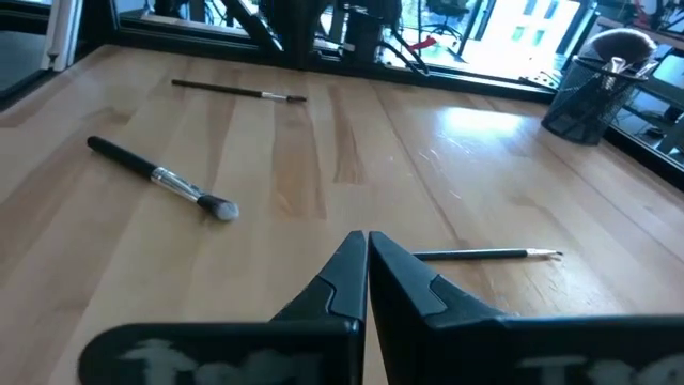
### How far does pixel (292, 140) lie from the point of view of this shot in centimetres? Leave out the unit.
34.6

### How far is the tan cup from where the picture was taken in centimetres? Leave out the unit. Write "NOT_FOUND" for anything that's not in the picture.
NOT_FOUND

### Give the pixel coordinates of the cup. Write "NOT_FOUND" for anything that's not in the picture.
(590, 102)

